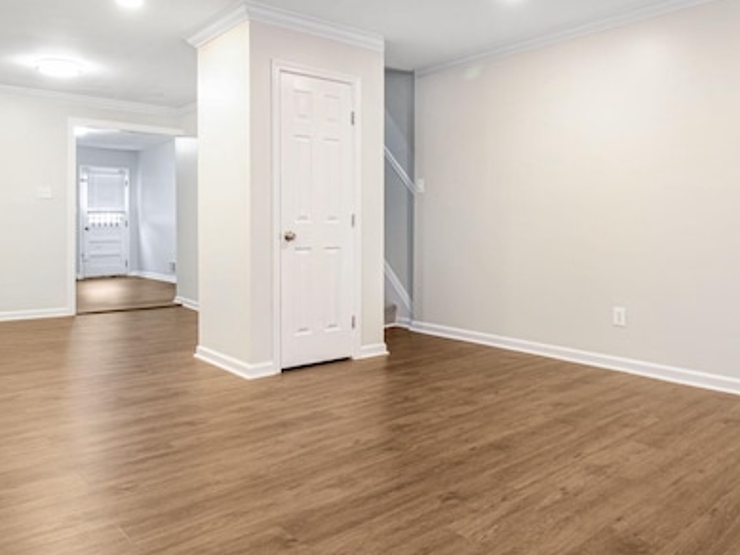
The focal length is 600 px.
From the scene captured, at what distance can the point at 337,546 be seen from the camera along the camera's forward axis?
195 centimetres

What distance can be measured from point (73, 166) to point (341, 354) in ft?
14.3

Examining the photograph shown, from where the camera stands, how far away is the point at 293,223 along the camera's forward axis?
4.34 meters

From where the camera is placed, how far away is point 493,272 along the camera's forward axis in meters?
5.14

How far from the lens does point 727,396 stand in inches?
142

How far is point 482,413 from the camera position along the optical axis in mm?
3314

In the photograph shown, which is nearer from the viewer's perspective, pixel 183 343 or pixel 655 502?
pixel 655 502

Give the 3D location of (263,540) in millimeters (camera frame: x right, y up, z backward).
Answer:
(-346, -861, -1992)

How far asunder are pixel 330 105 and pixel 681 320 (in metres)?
2.89

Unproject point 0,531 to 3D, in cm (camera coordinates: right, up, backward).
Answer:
(-124, -85, -208)

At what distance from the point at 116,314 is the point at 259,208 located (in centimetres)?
388

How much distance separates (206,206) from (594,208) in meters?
2.92

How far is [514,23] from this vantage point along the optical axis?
172 inches

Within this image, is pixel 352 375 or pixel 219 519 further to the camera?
pixel 352 375

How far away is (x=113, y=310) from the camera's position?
746 centimetres

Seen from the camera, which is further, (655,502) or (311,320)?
(311,320)

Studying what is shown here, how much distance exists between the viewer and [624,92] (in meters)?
4.16

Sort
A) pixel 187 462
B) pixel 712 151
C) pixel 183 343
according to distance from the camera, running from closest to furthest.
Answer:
1. pixel 187 462
2. pixel 712 151
3. pixel 183 343

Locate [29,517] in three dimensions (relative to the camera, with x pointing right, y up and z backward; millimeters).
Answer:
(-1198, -848, -2178)

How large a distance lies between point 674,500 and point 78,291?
939cm

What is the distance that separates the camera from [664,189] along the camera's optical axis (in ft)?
13.1

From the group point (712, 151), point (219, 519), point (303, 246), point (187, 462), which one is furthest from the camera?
point (303, 246)

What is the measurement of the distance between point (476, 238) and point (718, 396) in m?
2.31
